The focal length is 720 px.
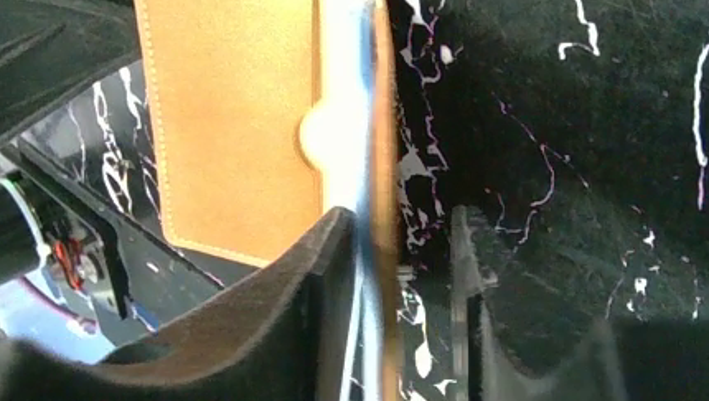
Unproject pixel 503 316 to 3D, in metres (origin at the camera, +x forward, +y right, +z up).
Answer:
(0.084, 0.018, -0.014)

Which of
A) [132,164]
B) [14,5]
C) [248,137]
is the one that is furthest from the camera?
[132,164]

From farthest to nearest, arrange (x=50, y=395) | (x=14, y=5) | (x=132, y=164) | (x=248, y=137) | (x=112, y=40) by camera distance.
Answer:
1. (x=132, y=164)
2. (x=112, y=40)
3. (x=14, y=5)
4. (x=248, y=137)
5. (x=50, y=395)

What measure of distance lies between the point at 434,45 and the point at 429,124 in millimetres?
23

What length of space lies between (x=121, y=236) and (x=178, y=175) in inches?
8.19

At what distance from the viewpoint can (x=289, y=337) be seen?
0.09 metres

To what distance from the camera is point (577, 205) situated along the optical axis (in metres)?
0.17

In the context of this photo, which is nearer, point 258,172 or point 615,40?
point 615,40

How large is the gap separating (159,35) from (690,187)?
15.0cm

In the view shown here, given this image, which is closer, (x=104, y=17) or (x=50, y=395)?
(x=50, y=395)

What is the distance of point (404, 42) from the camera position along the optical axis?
0.19m

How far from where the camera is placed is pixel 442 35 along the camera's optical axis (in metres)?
0.18

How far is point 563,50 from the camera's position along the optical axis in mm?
152

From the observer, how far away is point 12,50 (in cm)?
23.9

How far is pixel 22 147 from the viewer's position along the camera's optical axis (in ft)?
1.64

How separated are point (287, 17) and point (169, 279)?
236 mm

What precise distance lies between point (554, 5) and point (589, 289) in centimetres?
7.1

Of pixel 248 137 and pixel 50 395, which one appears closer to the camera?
pixel 50 395

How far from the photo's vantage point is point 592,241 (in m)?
0.17

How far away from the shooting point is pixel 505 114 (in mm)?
172

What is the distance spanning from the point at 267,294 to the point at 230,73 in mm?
121

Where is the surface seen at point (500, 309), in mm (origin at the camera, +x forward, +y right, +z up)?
(87, 18, -13)

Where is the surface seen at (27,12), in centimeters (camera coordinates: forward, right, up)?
(23.7, -10.4, 6.1)
